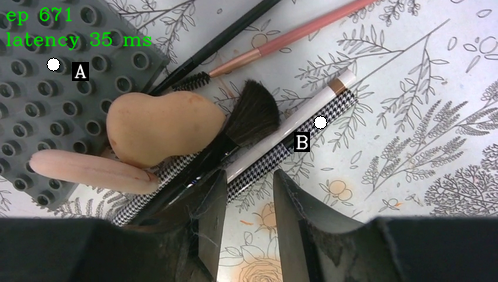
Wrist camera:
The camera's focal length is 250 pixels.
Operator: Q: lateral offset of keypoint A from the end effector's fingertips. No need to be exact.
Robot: left 11cm
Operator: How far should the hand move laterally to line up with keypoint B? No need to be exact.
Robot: right 4cm
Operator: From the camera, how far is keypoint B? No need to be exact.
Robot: 14cm
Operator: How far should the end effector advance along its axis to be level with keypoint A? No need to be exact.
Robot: 4cm
